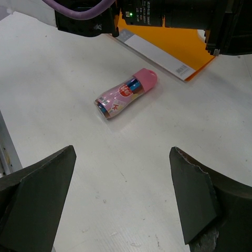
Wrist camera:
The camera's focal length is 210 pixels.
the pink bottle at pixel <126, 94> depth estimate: 389 millimeters
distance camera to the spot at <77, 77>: 497 millimeters
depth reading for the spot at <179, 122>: 371 millimeters
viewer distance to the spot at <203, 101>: 379 millimeters
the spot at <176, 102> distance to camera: 393 millimeters
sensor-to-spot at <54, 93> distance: 493 millimeters
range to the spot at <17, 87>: 541 millimeters
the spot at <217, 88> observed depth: 383 millimeters
